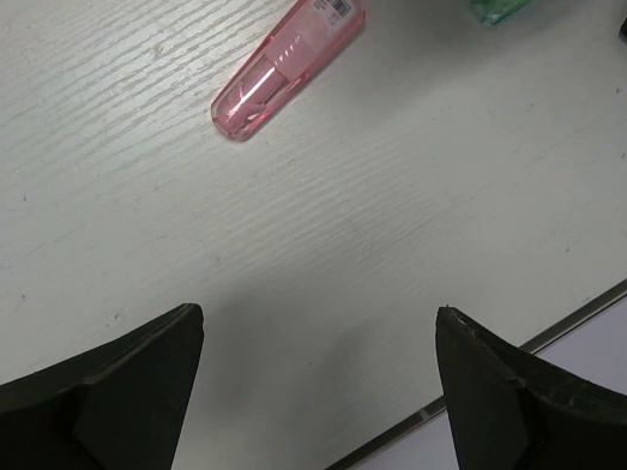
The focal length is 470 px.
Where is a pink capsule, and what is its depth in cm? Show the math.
Position in the image: (285, 59)
Endpoints: (264, 39), (310, 81)
Apparent span = sqrt((310 - 264)^2 + (81 - 39)^2) = 62 px
Physical span ≈ 2.7 cm
Depth = focal length * physical span / apparent span = 470 * 2.7 / 62 = 20.5 cm
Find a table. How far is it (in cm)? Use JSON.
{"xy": [463, 198], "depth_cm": 24.7}
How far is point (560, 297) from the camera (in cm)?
27.1
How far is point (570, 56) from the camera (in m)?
0.243
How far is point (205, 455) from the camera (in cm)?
25.0
